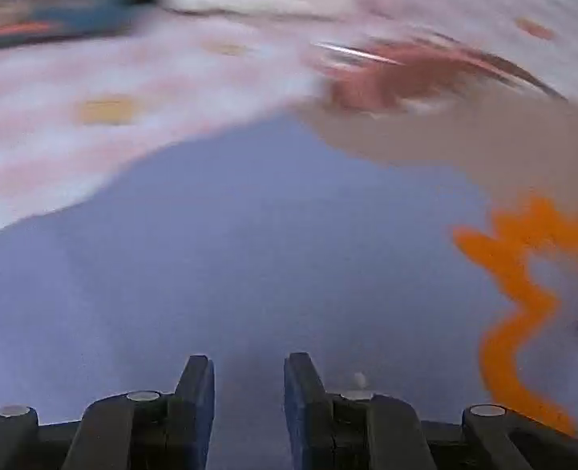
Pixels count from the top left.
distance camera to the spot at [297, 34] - 44.2 centimetres
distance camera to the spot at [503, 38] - 49.1 centimetres
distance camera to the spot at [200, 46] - 41.3 centimetres
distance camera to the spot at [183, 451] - 9.2 centimetres
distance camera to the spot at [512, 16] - 53.9 centimetres
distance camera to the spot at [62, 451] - 8.6 centimetres
